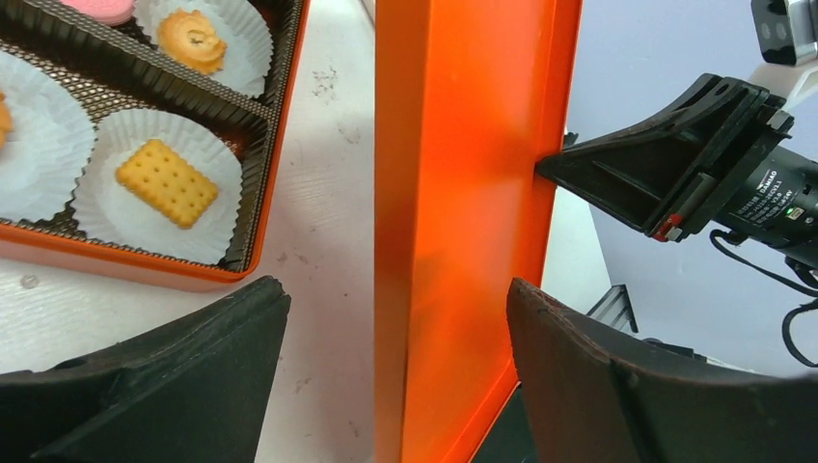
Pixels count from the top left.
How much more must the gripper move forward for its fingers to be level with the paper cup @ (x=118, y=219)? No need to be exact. 7 centimeters
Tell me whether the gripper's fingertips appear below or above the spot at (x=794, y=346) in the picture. above
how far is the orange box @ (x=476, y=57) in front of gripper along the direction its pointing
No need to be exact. 8 centimeters
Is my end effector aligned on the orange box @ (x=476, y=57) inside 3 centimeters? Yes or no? no
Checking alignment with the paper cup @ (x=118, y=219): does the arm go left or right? left
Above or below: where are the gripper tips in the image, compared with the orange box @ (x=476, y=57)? below
